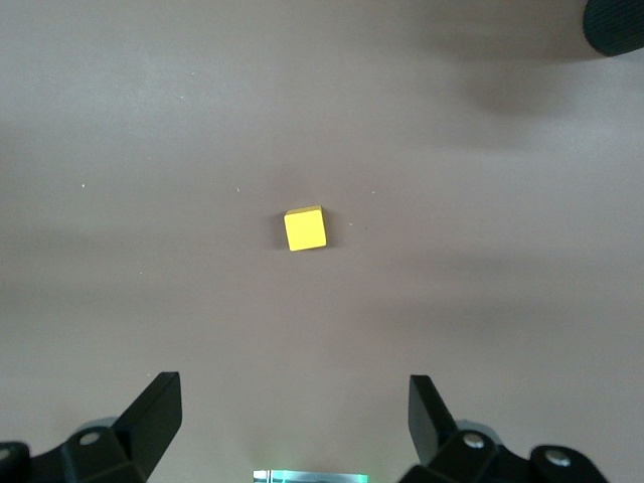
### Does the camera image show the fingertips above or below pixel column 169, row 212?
Below.

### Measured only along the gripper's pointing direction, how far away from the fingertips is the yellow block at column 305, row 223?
0.358 metres.

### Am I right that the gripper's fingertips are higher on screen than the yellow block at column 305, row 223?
No.

